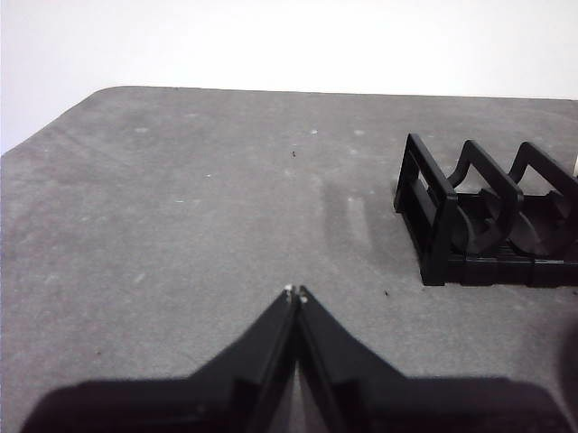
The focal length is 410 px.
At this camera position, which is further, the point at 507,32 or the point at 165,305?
the point at 507,32

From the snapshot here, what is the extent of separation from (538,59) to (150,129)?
0.676m

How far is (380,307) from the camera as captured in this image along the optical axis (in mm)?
294

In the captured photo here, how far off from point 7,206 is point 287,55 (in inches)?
19.99

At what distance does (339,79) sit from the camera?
0.754 meters

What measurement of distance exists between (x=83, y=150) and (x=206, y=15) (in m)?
0.337

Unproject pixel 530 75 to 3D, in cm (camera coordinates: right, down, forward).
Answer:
(42.9, -25.9, 75.3)

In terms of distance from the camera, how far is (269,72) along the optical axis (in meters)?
0.744

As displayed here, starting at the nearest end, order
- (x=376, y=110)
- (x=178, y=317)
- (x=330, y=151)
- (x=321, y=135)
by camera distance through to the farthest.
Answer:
(x=178, y=317)
(x=330, y=151)
(x=321, y=135)
(x=376, y=110)

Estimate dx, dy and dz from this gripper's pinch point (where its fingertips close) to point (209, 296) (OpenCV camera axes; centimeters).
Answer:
(-6.2, 3.1, 16.4)

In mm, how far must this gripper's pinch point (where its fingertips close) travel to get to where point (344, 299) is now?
173

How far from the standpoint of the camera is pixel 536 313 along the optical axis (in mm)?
294

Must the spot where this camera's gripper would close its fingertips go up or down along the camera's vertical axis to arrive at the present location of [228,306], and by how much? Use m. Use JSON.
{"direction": "down", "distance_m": 0.036}

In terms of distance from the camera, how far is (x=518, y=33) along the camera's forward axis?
71.1 centimetres

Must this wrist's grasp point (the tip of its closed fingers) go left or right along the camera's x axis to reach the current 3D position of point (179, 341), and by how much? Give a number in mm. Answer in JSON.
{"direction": "left", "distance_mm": 74}

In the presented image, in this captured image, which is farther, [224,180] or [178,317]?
[224,180]

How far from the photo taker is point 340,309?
29.0cm

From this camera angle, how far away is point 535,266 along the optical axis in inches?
12.17

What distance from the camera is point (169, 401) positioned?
5.4 cm

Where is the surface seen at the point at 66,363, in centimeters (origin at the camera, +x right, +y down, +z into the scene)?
(-13.7, 8.7, 24.6)

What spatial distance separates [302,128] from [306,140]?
0.144 ft

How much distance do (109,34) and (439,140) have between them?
0.574m

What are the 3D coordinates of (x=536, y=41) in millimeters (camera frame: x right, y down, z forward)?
(420, -308, 717)

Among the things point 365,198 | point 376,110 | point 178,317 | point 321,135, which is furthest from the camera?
point 376,110

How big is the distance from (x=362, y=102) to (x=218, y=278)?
1.630 feet

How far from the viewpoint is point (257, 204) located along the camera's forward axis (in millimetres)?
408
